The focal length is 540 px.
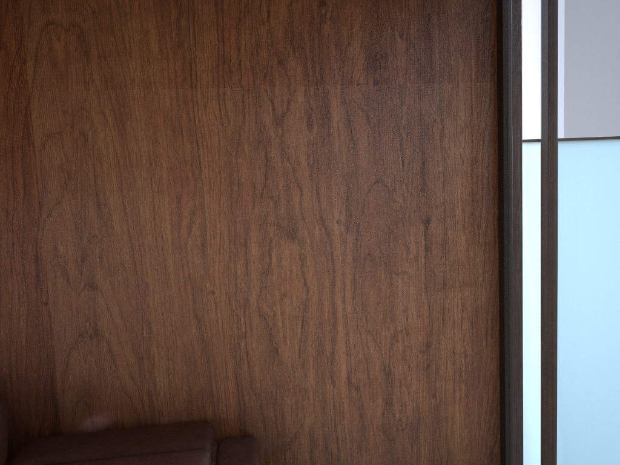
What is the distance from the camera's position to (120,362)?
1.94 metres

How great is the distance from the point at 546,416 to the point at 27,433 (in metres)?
1.83

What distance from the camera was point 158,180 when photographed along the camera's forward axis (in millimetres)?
1899

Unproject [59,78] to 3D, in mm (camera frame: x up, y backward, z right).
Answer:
(534, -1823, -882)

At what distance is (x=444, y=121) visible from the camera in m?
2.02

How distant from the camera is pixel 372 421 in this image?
209 centimetres

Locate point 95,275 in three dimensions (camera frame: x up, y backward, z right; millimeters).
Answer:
(-140, -1901, -791)

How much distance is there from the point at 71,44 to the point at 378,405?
1.71m

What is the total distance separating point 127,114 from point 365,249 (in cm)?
98

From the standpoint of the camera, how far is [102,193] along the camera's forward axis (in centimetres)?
188

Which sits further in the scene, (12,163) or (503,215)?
(503,215)

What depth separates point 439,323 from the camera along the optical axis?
2.09 m

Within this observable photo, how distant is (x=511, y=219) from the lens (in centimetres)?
201

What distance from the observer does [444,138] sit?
202 cm

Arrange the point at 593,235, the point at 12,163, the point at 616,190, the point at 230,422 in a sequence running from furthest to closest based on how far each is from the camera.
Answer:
the point at 230,422 → the point at 12,163 → the point at 593,235 → the point at 616,190

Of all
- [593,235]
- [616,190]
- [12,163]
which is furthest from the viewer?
[12,163]

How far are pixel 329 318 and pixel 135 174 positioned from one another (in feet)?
2.87

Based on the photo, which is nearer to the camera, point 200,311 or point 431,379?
point 200,311

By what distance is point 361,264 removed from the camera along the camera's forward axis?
2028mm

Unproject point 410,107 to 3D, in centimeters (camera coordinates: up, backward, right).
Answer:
(48, -200, 34)

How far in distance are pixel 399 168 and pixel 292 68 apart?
54 centimetres

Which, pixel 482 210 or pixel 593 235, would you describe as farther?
pixel 482 210

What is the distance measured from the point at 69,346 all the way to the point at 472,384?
1528 millimetres
